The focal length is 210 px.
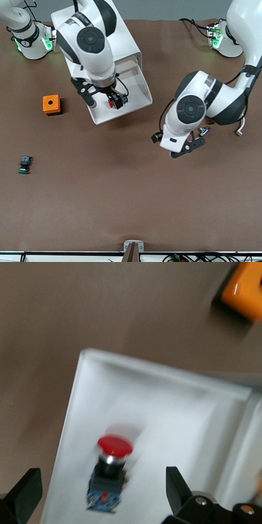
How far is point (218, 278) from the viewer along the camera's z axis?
0.37 metres

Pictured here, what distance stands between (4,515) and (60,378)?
29.8 cm

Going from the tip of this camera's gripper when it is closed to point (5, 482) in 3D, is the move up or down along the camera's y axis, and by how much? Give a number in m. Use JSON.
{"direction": "down", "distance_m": 0.111}

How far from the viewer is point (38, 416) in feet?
1.23

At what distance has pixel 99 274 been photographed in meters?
0.35

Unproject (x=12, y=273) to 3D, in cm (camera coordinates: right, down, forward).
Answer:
(-19.2, -19.5, 33.1)

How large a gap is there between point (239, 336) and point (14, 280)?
1.312 ft

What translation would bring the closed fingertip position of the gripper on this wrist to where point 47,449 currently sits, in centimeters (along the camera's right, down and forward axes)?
(-13.7, 4.6, 22.4)

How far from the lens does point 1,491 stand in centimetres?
39.0

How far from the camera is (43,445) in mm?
384

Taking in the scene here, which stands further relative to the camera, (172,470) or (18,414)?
(18,414)

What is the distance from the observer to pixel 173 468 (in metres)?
0.14

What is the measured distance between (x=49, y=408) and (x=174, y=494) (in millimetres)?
305

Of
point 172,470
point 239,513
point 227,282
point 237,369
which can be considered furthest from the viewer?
point 237,369

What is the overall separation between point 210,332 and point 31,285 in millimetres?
318

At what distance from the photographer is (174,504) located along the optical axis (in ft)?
0.42

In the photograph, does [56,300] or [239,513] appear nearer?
[239,513]

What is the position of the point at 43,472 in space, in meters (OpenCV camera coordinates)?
(-0.168, 0.152, 0.393)

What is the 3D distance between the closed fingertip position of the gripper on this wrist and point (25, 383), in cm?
27.0

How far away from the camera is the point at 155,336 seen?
37.7cm

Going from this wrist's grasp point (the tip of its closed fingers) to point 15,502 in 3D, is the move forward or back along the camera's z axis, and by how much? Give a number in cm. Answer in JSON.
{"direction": "back", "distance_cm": 5.3}

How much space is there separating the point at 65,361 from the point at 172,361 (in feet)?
0.63

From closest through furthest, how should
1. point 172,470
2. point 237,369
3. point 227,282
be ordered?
point 172,470 < point 227,282 < point 237,369

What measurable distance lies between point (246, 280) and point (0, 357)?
1.334ft

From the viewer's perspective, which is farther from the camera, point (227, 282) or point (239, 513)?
point (227, 282)

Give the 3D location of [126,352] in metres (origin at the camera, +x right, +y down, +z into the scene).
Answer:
(-0.008, -0.071, 0.377)

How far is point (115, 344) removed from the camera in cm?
37.2
